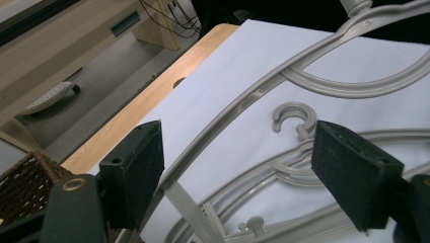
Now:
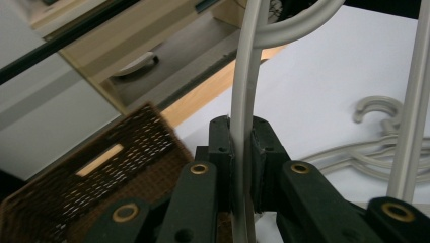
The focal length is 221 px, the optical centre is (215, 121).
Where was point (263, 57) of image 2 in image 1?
[180, 76]
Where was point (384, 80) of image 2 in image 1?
[293, 86]
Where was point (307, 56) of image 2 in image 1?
[223, 70]
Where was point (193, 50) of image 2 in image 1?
[118, 74]
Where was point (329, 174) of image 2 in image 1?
[259, 192]
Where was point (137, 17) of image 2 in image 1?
[40, 45]
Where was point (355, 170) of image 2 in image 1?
[282, 183]
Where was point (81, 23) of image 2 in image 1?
out of view
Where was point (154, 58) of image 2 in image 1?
[74, 88]
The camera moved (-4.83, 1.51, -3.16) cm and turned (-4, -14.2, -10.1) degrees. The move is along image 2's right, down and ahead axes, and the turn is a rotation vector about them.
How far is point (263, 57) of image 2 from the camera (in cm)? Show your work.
Match in image 1: (180, 76)
Lens distortion: small
Without the rotation = (180, 76) rotated by (4, 14.2, 10.1) degrees = (245, 59)
Disparity in x = 245 - 263 = -18 px
Pixels from centre = 245 - 215 = 30 px
Depth = (focal length · move right - pixels from centre · move ahead) / disparity = (221 · (-4.83) - 30 · (-3.16)) / (-18) = (-1067.43 - (-94.8)) / (-18) = -972.63 / (-18) = 54.0 cm
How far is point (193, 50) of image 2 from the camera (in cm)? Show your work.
Match in image 1: (118, 74)
Lens distortion: small
Without the rotation = (118, 74) rotated by (4, 14.2, 10.1) degrees = (187, 50)
Disparity in x = 187 - 193 = -6 px, too small to triangulate
Depth by eye ≈ 179.4 cm
